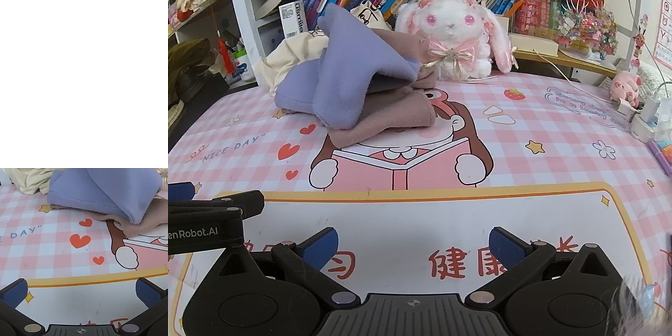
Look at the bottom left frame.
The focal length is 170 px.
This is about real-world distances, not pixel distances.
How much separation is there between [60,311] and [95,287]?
0.06 m

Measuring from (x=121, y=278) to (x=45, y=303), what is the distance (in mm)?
104

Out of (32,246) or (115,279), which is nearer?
(115,279)

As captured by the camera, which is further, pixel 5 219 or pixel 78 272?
pixel 5 219

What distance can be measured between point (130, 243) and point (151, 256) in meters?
0.04

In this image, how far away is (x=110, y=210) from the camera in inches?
10.47

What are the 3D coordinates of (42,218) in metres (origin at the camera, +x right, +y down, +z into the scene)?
(-0.081, -0.065, 0.317)

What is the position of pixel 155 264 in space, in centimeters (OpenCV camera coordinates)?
(10.7, 2.0, 23.3)

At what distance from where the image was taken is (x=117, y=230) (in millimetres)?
287

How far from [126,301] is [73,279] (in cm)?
7.6

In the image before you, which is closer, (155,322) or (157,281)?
(155,322)

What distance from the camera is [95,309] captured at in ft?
0.62

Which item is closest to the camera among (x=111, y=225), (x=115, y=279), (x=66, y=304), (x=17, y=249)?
(x=66, y=304)

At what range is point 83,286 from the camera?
0.21m

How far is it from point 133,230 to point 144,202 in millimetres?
50

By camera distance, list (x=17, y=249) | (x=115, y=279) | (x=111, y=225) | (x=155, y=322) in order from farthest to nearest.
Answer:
(x=111, y=225) → (x=17, y=249) → (x=115, y=279) → (x=155, y=322)

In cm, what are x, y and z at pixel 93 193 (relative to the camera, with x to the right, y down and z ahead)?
(1.7, -10.4, 28.2)

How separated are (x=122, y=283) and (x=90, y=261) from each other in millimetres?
58

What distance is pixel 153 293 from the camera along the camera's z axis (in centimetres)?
11.0

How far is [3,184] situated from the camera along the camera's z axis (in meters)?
0.45

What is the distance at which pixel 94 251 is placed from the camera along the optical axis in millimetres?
255

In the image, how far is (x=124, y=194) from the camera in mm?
221

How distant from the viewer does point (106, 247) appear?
26.0 cm
